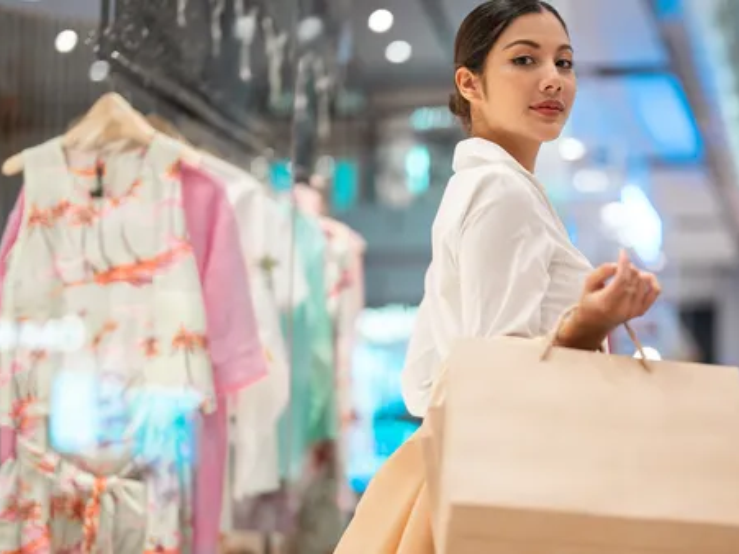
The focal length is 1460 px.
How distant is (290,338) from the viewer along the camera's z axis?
355 centimetres

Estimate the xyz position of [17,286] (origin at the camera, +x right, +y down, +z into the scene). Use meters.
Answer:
(-0.60, 0.02, 2.49)

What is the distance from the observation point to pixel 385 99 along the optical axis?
4.26m

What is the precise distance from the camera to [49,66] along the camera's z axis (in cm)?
251

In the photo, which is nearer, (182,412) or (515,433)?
(515,433)

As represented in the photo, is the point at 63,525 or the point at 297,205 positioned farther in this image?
the point at 297,205

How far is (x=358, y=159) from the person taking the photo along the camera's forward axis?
4.45 m

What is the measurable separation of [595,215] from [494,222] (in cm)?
446

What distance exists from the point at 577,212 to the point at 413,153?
4.33ft

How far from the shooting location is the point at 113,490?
252cm

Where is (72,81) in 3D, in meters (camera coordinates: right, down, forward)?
(-0.51, -0.34, 2.53)

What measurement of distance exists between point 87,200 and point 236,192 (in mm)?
663

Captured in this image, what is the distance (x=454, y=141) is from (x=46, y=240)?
1760 millimetres

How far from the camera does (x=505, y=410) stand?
147cm

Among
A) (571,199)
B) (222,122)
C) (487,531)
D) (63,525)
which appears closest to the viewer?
(487,531)

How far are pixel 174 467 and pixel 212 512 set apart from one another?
7.6 inches

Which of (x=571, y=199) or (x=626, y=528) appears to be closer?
(x=626, y=528)

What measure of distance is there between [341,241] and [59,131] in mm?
1784

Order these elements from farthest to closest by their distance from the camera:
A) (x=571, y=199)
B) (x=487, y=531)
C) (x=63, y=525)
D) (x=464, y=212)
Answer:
(x=571, y=199) → (x=63, y=525) → (x=464, y=212) → (x=487, y=531)

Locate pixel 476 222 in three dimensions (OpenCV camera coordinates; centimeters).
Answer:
(12, -6, 169)

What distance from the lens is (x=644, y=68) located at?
5786 millimetres

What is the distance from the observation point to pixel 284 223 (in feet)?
11.5

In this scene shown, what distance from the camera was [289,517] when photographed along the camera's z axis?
356 centimetres
